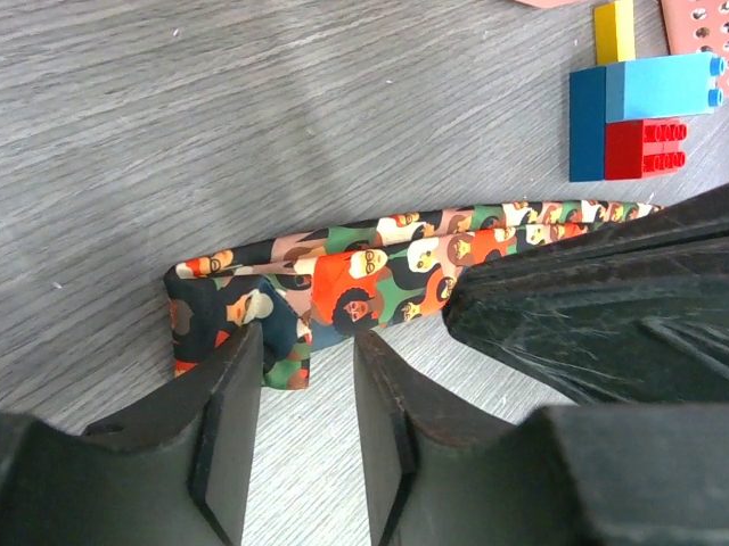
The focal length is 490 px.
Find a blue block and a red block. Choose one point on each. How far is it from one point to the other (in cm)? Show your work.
Blue block: at (656, 85), depth ≈ 26.3 cm
Red block: at (644, 154), depth ≈ 26.6 cm
Gap in the image plane ≈ 3.7 cm
Depth gap = 26.6 - 26.3 = 0.3 cm
Distance = √(gap in the image plane² + depth gap²) = √(3.7² + 0.3²) = 3.7 cm
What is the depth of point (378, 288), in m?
0.184
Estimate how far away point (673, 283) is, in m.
0.085
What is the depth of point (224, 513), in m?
0.089
